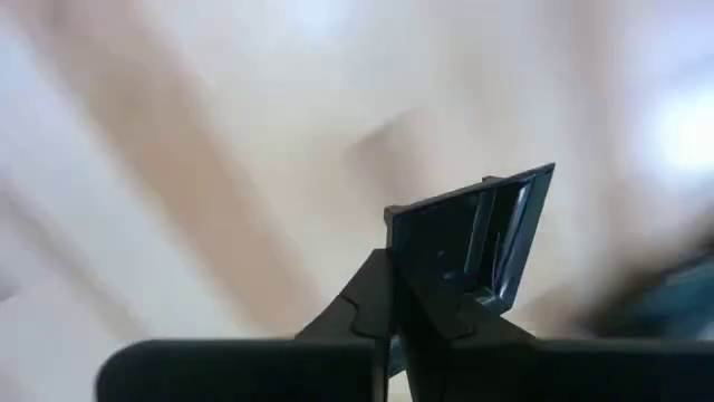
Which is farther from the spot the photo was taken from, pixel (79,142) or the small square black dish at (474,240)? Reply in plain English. Of pixel (79,142) and the small square black dish at (474,240), the more distant from the viewpoint is pixel (79,142).
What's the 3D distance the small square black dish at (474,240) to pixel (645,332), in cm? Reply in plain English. Measured in 3D, the distance from the small square black dish at (474,240) to pixel (645,332) is 22cm.
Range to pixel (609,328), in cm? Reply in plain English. Pixel (609,328) is at a depth of 25cm.
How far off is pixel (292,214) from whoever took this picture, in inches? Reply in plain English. The depth of pixel (292,214) is 7in.
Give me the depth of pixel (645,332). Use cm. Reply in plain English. The camera is separated from pixel (645,332) by 25cm.
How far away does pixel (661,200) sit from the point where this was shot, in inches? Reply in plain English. Pixel (661,200) has a depth from the camera of 9in.
